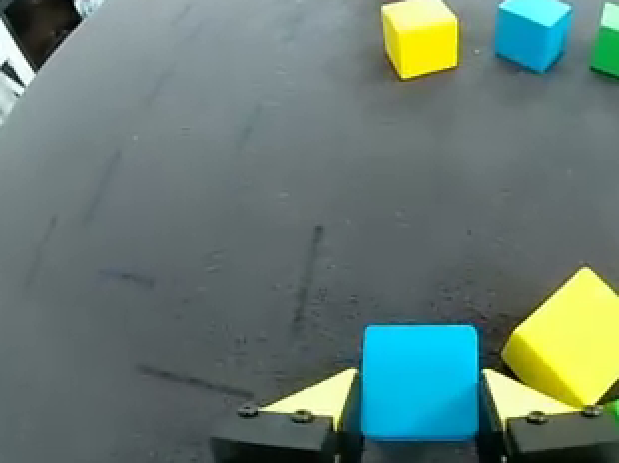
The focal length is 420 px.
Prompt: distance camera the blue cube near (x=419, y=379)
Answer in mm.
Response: 99 mm

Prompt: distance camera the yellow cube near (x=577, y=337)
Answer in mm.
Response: 91 mm

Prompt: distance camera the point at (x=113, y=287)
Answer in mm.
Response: 180 mm

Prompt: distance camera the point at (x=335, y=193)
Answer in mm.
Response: 174 mm

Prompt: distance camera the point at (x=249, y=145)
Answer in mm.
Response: 202 mm

